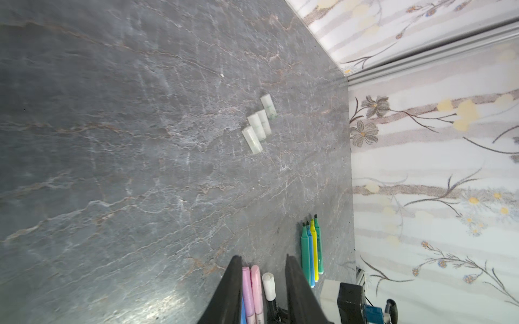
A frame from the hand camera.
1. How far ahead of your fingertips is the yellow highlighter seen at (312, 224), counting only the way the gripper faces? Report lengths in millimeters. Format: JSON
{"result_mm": 223}
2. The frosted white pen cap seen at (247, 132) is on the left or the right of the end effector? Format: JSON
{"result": "left"}
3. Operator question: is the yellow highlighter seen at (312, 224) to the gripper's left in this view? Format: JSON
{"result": false}
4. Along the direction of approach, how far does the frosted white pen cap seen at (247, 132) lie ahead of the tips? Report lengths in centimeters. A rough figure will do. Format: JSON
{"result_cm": 17}
